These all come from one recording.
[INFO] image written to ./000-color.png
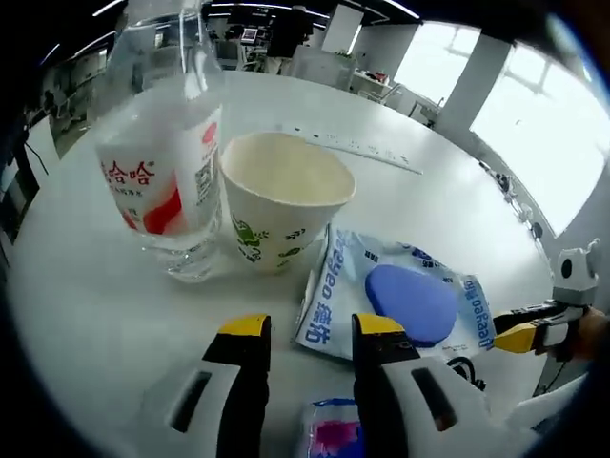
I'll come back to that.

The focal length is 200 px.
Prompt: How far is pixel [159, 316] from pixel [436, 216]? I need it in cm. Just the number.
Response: 36.3

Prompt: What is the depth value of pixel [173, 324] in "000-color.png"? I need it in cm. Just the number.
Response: 10.2

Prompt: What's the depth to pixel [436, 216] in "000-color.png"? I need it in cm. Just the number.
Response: 27.8

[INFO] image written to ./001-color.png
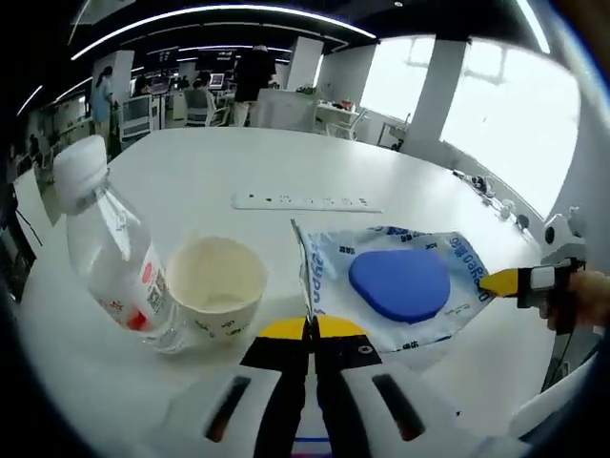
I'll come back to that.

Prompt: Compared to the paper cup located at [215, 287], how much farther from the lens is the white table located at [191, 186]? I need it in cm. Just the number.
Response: 17.1

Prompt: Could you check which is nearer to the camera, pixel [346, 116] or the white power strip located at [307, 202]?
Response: white power strip located at [307, 202]

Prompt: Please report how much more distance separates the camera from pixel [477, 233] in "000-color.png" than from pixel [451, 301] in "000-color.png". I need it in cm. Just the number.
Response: 14.0

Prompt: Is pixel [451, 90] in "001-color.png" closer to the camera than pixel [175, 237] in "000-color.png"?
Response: no

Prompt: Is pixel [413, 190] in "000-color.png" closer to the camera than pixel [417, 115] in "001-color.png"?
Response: yes

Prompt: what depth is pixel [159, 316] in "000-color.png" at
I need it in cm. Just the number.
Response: 10.1

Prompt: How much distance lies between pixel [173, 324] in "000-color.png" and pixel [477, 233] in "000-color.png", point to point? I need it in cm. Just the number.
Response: 47.2

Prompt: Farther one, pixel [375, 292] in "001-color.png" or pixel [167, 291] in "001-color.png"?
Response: pixel [375, 292] in "001-color.png"

